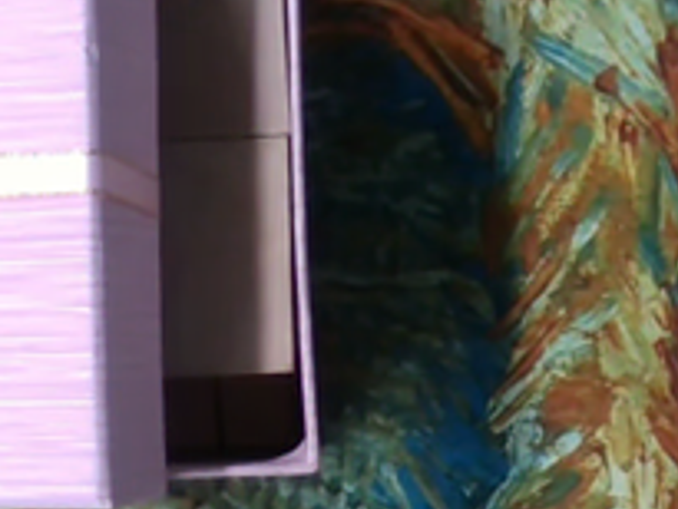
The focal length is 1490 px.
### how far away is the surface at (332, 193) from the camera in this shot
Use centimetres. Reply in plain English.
42.8 cm from the camera.

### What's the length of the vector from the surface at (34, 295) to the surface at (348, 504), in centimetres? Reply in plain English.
It comes to 13.4 cm.

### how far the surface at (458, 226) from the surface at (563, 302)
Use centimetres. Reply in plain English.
3.7 cm or so.

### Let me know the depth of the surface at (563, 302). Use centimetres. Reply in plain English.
42.8 cm, roughly.

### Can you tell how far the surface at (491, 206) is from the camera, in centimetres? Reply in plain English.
It's roughly 42.9 cm from the lens.

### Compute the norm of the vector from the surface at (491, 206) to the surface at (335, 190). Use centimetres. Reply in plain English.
My estimate is 4.5 cm.

